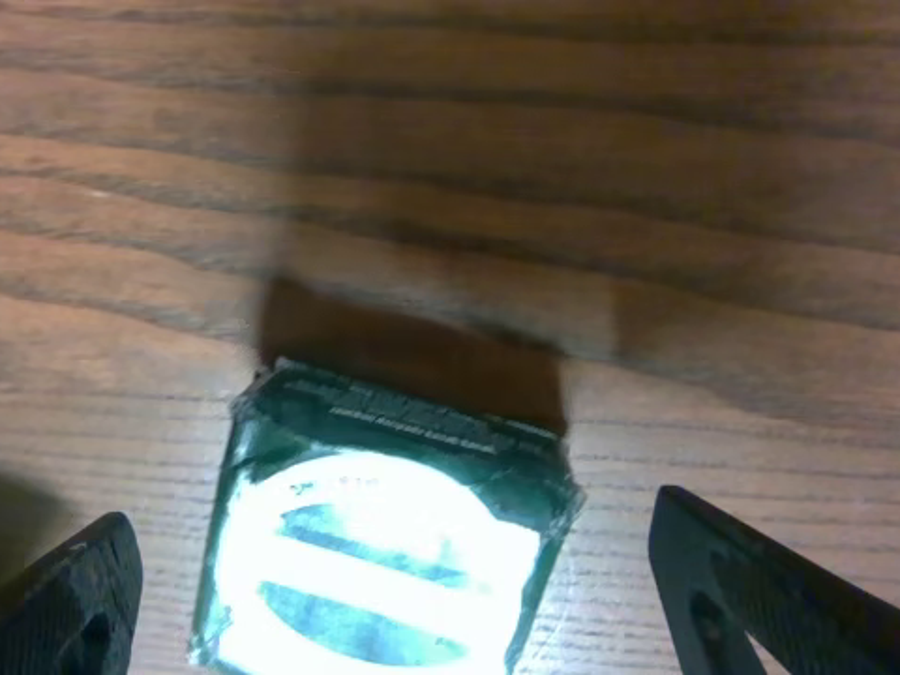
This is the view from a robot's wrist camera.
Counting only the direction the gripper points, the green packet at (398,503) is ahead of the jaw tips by 1.1 cm.
